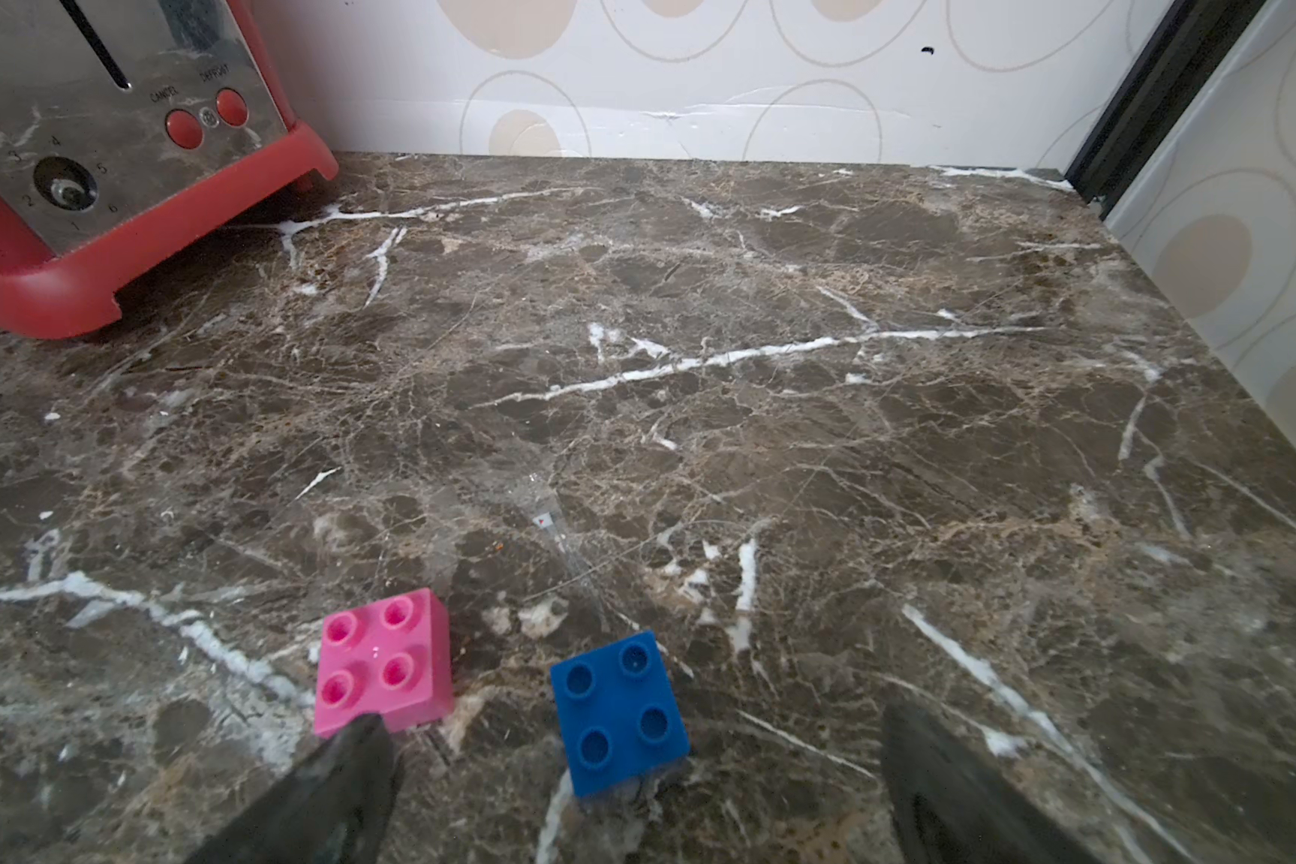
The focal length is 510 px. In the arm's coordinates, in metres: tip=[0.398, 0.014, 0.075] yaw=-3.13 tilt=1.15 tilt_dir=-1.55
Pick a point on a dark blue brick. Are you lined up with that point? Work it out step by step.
Dark blue brick: pixel (617, 714)
Going straight down, the gripper lands at: (641, 777)
Offset right in the image ≈ -0.007 m
Offset up in the image ≈ 0.013 m
Image right, in the arm's axes = (cos(yaw), sin(yaw)) = (cos(-3.13), sin(-3.13)) = (-1.000, -0.012)
Image up, in the arm's axes = (-sin(yaw), cos(yaw)) = (0.012, -1.000)
Move = offset right × image right + offset up × image up = -0.007 × (-1.000, -0.012) + 0.013 × (0.012, -1.000) = (0.007, -0.013) m
New position = tip + move = (0.398, 0.014) + (0.007, -0.013) = (0.405, 0.001) m
Distance to move = √(0.007² + (-0.013)²) = 0.015 m
Lined up (within 0.02 m)? 0.015 < 0.02, so yes
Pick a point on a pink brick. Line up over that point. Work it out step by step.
Pink brick: pixel (385, 662)
Going straight down, the gripper lands at: (641, 777)
Offset right in the image ≈ -0.073 m
Offset up in the image ≈ 0.024 m
Image right, in the arm's axes = (cos(yaw), sin(yaw)) = (cos(-3.13), sin(-3.13)) = (-1.000, -0.012)
Image up, in the arm's axes = (-sin(yaw), cos(yaw)) = (0.012, -1.000)
Move = offset right × image right + offset up × image up = -0.073 × (-1.000, -0.012) + 0.024 × (0.012, -1.000) = (0.073, -0.023) m
New position = tip + move = (0.398, 0.014) + (0.073, -0.023) = (0.471, -0.009) m
Distance to move = √(0.073² + (-0.023)²) = 0.077 m
Lined up to begin with (within 0.02 m)? 0.077 ≥ 0.02, so no
